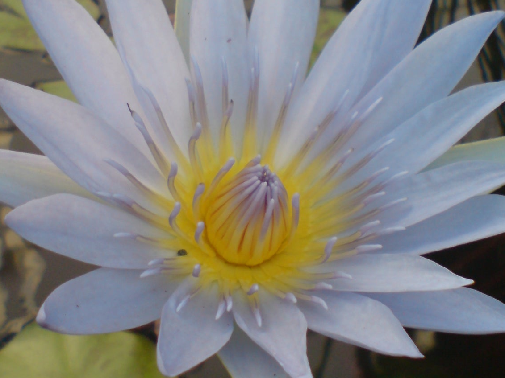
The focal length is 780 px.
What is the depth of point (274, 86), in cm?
17.7
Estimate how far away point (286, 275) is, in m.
0.17
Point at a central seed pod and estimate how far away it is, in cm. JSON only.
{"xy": [248, 216], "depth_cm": 15.8}
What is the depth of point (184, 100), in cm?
16.8
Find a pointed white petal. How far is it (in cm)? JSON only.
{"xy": [287, 14], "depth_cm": 17.2}
